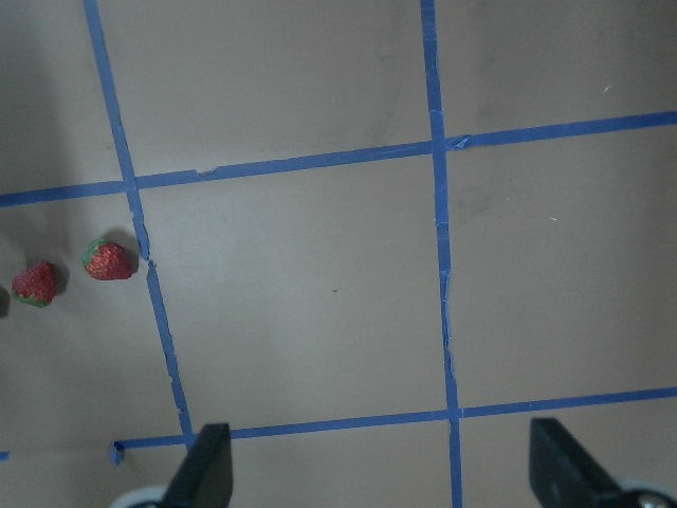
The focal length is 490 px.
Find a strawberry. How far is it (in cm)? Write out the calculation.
Pixel: (34, 288)
Opposite edges: (34, 266), (34, 305)
Apparent size = 305 - 266 = 39 px
True size ≈ 3.1 cm
Depth = focal length · true size / apparent size = 490 · 3.1 / 39 = 38.9 cm
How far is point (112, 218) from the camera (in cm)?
39.3
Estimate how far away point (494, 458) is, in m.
0.452
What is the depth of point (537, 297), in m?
0.407
